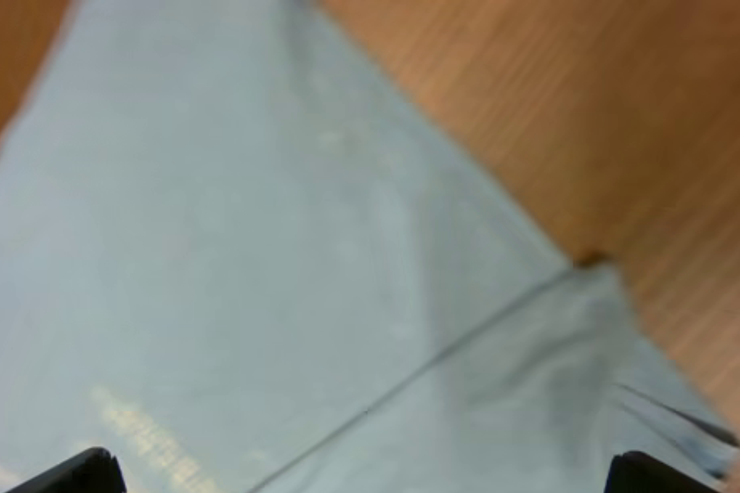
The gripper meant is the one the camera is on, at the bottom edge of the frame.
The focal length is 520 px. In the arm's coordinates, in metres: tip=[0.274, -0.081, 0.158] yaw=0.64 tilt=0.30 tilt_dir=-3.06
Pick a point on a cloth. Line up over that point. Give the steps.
Cloth: pixel (251, 297)
Where the gripper would land: (453, 269)
Error right in the picture ~ -0.107 m
Error up in the picture ~ -0.024 m
Picture right, in the arm's axes = (cos(yaw), sin(yaw)) = (cos(0.64), sin(0.64)) = (0.802, 0.597)
Picture up, in the arm's axes = (-sin(yaw), cos(yaw)) = (-0.597, 0.802)
Move = error right * picture right + error up * picture up = -0.107 * (0.802, 0.597) + (-0.024) * (-0.597, 0.802) = (-0.071, -0.083) m
Target = tip + move = (0.274, -0.081) + (-0.071, -0.083) = (0.203, -0.164) m
Length of the move = sqrt((-0.071)**2 + (-0.083)**2) = 0.109 m
Lined up before the move (within 0.02 m)? 0.109 >= 0.02, so no
